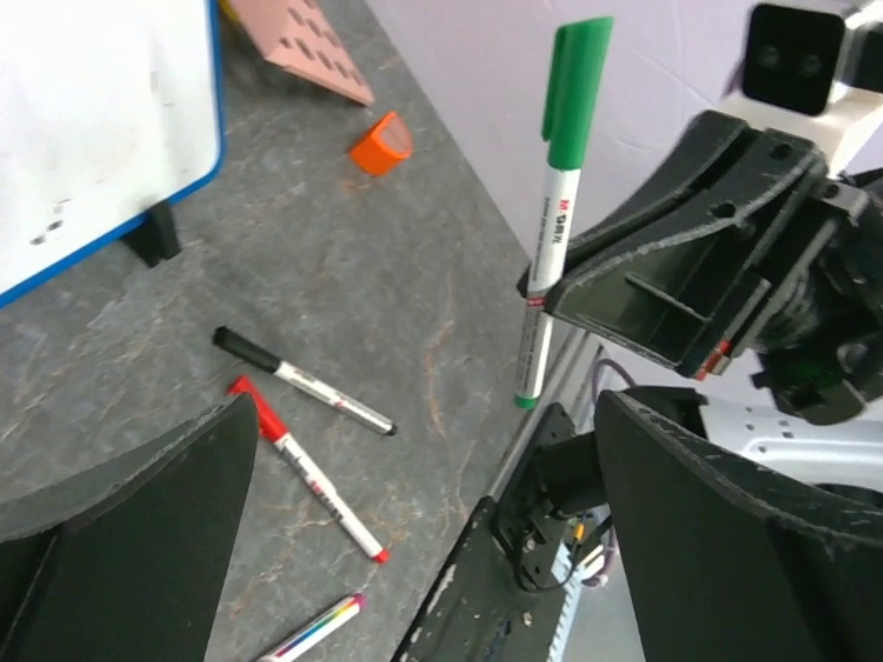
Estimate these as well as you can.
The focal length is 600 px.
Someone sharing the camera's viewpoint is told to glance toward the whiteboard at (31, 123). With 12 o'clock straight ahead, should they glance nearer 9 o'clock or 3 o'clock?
9 o'clock
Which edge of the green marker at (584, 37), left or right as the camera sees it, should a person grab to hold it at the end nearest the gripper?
Left
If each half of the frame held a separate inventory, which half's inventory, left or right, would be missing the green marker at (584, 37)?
Left
